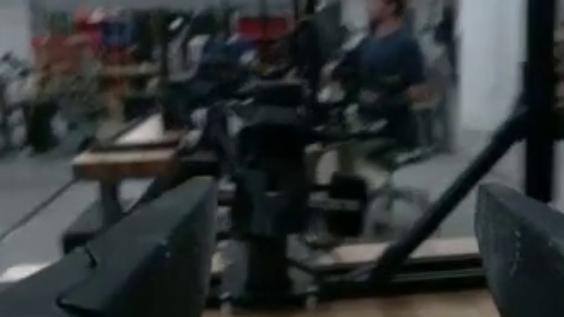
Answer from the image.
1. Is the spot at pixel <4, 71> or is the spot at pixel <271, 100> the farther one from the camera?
spot at pixel <4, 71>
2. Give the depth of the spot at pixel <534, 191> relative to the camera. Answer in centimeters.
72
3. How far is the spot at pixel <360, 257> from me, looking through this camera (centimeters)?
81
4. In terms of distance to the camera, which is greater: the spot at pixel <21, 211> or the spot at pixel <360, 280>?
spot at pixel <21, 211>
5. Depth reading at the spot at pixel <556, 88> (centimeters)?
68
